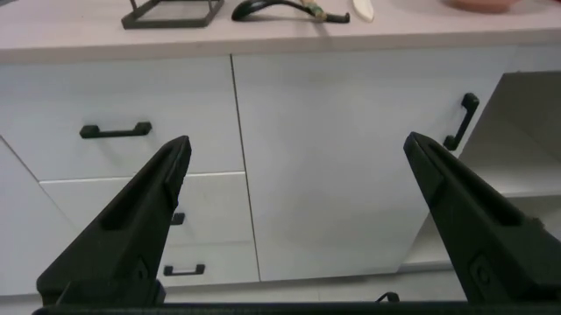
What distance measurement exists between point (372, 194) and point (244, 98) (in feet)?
1.054

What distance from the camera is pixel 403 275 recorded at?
0.893 m

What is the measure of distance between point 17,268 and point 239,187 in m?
0.626

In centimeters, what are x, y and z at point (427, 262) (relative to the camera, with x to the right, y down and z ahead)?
(41.7, 28.5, 80.0)

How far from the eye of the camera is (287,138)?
464 mm

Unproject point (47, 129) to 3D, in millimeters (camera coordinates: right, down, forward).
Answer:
(-356, -50, 443)

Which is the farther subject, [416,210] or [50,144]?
[416,210]

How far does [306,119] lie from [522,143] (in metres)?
0.675

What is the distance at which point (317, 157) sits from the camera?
493 millimetres

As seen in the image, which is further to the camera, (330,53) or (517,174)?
(517,174)

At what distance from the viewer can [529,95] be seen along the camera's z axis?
2.483 feet

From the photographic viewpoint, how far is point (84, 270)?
0.218 feet

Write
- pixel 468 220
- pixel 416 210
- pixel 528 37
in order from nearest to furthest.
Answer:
pixel 468 220
pixel 528 37
pixel 416 210

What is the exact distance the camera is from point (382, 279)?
0.883 meters

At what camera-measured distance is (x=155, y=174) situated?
10.3cm

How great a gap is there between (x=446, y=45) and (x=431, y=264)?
66.0 cm

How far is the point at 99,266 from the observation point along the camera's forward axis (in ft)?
0.221
